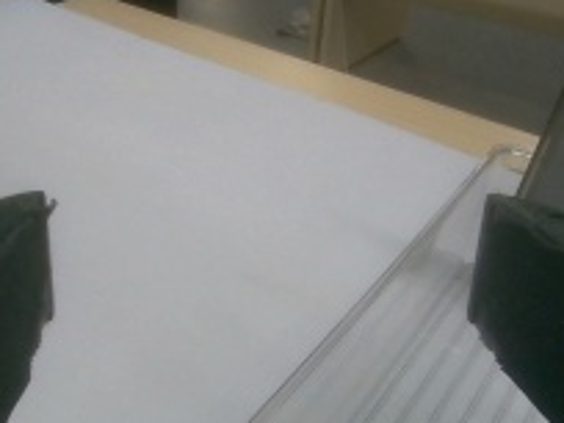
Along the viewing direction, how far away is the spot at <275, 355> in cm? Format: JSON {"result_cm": 27.8}
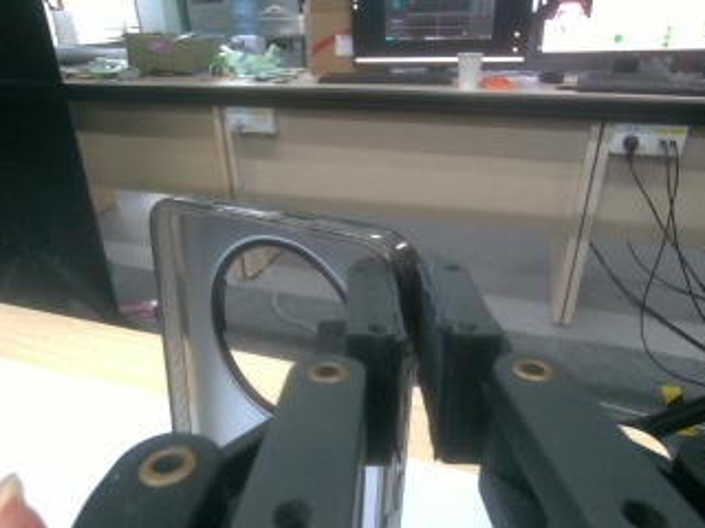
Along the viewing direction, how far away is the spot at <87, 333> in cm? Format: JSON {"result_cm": 52.1}
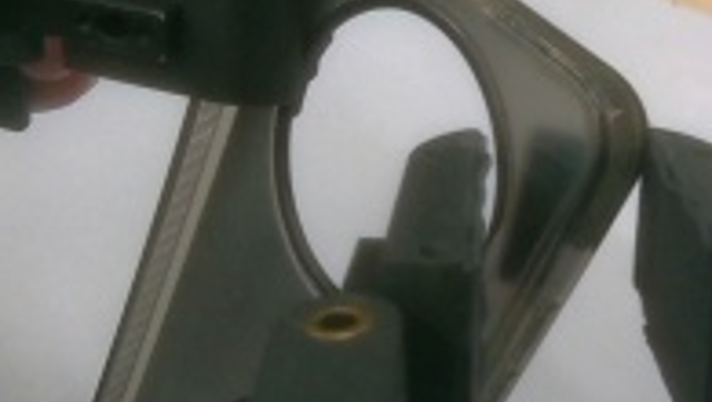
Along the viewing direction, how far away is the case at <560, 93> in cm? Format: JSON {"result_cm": 9.0}
